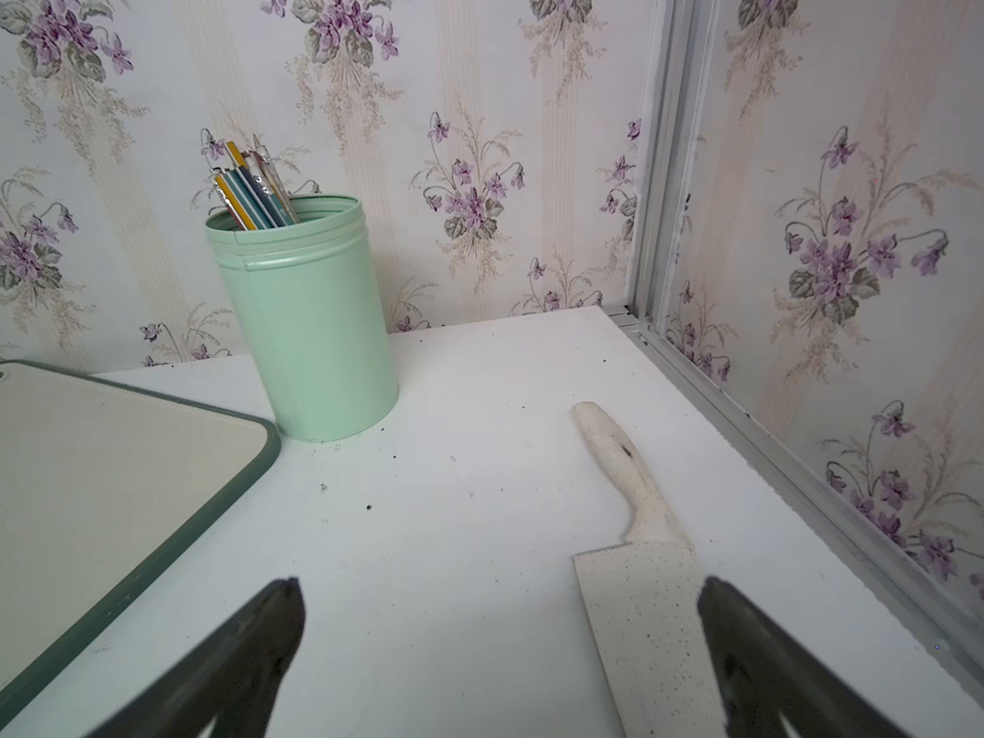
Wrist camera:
Along where the gripper points, the separation between its tips and the cutting board seen at column 63, row 478 is 17.2 centimeters.
The lateral move that lines the hand up with the cutting board seen at column 63, row 478 is 31.3 centimeters to the left.
